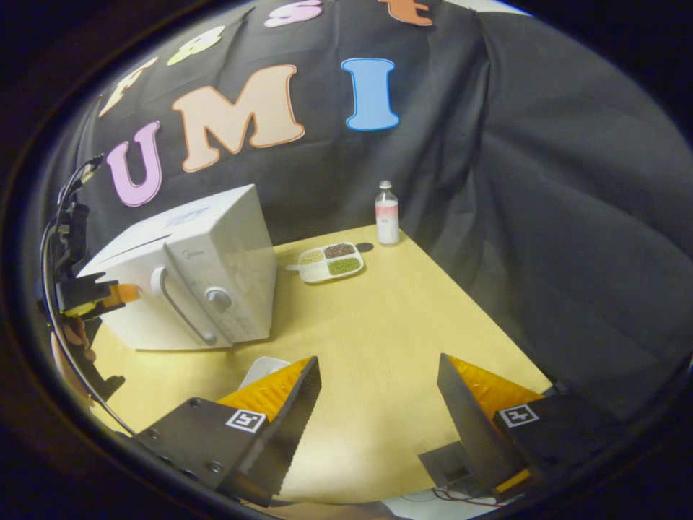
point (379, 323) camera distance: 15.5 inches
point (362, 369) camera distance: 12.4 inches
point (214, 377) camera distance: 12.4 inches
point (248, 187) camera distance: 18.7 inches
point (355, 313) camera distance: 16.8 inches
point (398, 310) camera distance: 16.4 inches
